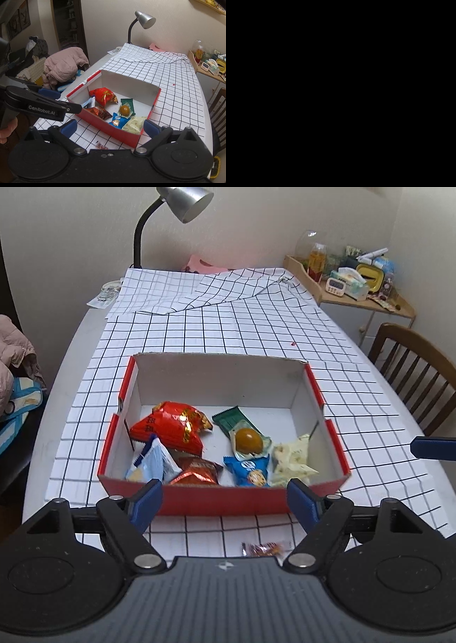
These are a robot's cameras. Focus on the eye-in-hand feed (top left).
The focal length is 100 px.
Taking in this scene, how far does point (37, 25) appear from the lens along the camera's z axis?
129.8 centimetres

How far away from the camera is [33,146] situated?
0.049 m

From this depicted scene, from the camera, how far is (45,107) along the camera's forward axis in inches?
4.14

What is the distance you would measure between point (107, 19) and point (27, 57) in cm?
169.2

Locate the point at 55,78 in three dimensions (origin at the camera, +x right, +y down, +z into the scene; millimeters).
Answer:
(-597, -189, 1008)

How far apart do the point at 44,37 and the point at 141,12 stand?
1.813 m

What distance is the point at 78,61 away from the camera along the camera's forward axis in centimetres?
111.8

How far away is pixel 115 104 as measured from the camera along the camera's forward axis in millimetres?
460

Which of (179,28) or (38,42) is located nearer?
(179,28)

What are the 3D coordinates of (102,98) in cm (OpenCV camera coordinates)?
(-3.4, 0.9, 40.8)

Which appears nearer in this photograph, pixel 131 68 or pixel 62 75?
pixel 131 68

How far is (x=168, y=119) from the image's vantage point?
379 mm

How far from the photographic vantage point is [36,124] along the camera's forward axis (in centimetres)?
38.9

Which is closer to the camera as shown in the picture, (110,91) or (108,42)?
(110,91)

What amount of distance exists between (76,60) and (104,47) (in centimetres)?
39.6

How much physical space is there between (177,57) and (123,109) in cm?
72.2

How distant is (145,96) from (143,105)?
4.3 cm

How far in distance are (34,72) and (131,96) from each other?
1782mm

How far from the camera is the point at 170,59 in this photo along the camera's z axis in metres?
0.753

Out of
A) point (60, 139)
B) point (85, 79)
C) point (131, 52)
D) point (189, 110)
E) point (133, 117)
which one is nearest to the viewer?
point (60, 139)

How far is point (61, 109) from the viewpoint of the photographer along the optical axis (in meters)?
0.125

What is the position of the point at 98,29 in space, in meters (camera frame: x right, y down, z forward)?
(-0.142, -0.802, 1.085)

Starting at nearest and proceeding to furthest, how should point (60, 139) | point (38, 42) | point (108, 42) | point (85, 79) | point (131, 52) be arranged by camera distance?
point (60, 139), point (85, 79), point (131, 52), point (108, 42), point (38, 42)
